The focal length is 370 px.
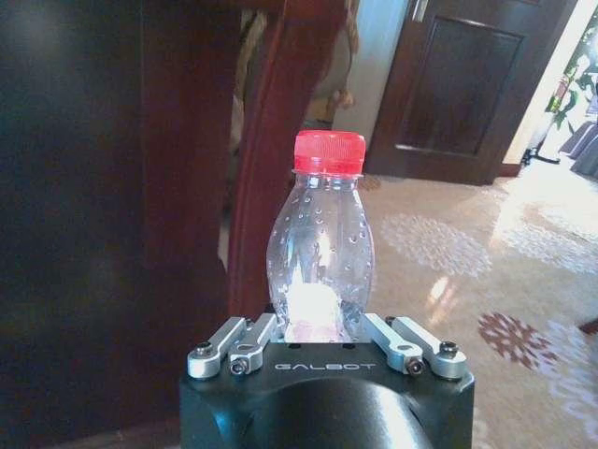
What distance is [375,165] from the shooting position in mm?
1955

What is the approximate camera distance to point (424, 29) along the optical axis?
1620 millimetres

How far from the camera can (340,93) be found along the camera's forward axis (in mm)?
1251

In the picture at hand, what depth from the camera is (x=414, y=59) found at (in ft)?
5.52

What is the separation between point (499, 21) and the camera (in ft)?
5.54
